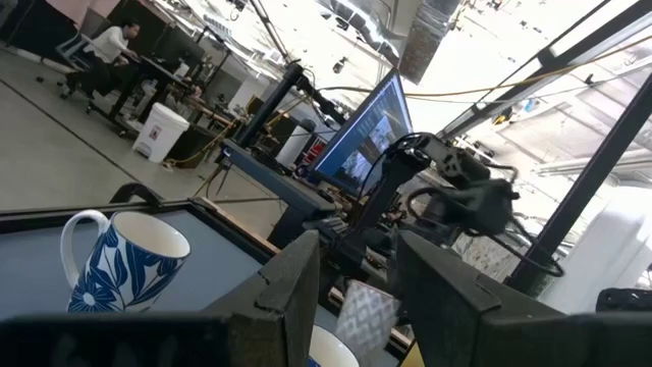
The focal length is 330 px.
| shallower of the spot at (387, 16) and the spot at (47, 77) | The spot at (387, 16) |
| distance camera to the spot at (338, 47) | 446 centimetres |
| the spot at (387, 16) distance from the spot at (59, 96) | 381 centimetres |
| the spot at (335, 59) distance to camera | 449 centimetres |
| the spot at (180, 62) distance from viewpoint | 404 centimetres |
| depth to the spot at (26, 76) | 370 centimetres |
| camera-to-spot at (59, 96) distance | 378 centimetres |
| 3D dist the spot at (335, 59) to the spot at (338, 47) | 16 centimetres |
